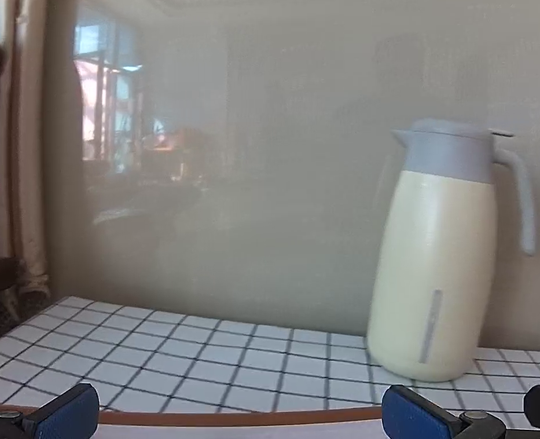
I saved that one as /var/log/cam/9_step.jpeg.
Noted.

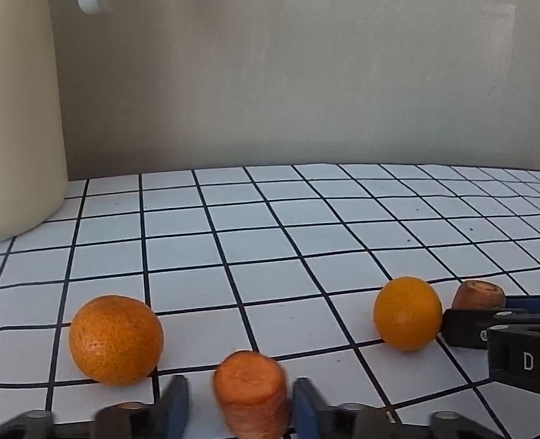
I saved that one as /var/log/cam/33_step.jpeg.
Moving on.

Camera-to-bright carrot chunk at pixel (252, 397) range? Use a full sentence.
The scene depth at the bright carrot chunk at pixel (252, 397) is 13.0 centimeters.
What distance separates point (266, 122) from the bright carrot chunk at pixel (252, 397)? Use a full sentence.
In the real scene, point (266, 122) and the bright carrot chunk at pixel (252, 397) are separated by 32.3 centimeters, point to point.
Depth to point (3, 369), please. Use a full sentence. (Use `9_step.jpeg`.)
Point (3, 369) has a depth from the camera of 36.7 centimeters.
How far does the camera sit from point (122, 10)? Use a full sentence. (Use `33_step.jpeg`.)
The image puts point (122, 10) at a depth of 33.4 centimeters.
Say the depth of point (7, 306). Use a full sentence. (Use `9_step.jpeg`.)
Relative to the camera, point (7, 306) sits at a depth of 57.0 centimeters.
